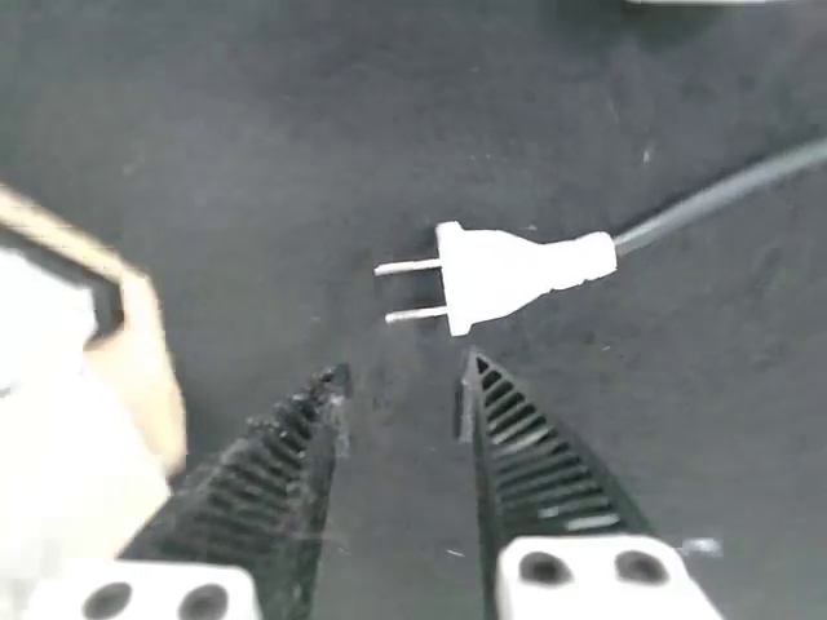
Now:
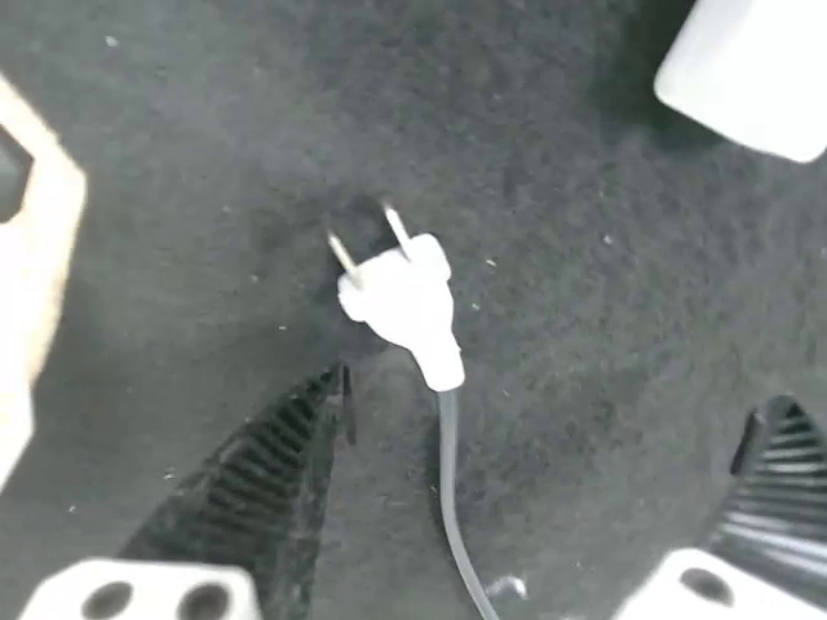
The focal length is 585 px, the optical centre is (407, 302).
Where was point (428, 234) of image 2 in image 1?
[453, 222]
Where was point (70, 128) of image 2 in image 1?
[124, 243]
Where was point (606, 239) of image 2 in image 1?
[645, 157]
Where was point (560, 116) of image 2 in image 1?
[537, 60]
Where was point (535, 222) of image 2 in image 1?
[558, 170]
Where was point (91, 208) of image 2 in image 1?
[164, 301]
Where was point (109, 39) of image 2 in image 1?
[123, 160]
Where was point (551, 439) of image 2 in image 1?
[674, 381]
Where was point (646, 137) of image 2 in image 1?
[640, 41]
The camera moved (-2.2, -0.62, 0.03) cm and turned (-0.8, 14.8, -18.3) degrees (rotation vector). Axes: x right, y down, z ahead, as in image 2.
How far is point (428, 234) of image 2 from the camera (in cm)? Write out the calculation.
In image 1: (453, 222)
Lens distortion: small
With the camera's turn undone = (453, 222) rotated by (0.8, -14.8, 18.3) degrees = (328, 208)
Parallax in x = 328 - 428 = -100 px
Pixels from centre = 328 - 407 = -79 px
Depth = (focal length * move right - pixels from centre * move ahead) / parallax = (585 * (-2.2) - (-79) * 0.03) / (-100) = (-1287 - (-2.37)) / (-100) = -1284.63 / (-100) = 12.8 cm
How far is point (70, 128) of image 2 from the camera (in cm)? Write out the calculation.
In image 1: (124, 243)
Lens distortion: small
With the camera's turn undone = (124, 243) rotated by (0.8, -14.8, 18.3) degrees = (-49, 95)
Parallax in x = -49 - 70 = -119 px
Pixels from centre = -49 - 407 = -456 px
Depth = (focal length * move right - pixels from centre * move ahead) / parallax = (585 * (-2.2) - (-456) * 0.03) / (-119) = (-1287 - (-13.68)) / (-119) = -1273.32 / (-119) = 10.7 cm
